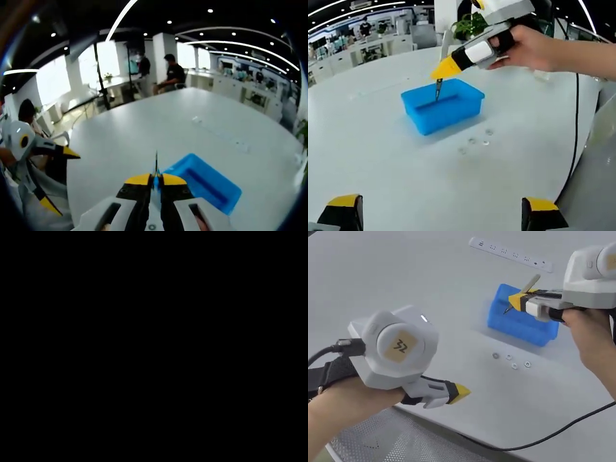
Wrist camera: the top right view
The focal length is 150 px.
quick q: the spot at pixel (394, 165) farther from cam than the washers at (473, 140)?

No.

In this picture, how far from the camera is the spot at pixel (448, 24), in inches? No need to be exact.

109 in.

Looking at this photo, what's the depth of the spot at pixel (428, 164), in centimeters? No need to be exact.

24 cm.

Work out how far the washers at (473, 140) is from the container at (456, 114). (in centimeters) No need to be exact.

7 cm.

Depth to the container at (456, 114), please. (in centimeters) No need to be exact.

32 cm.

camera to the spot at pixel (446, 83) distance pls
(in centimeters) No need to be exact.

40 cm.

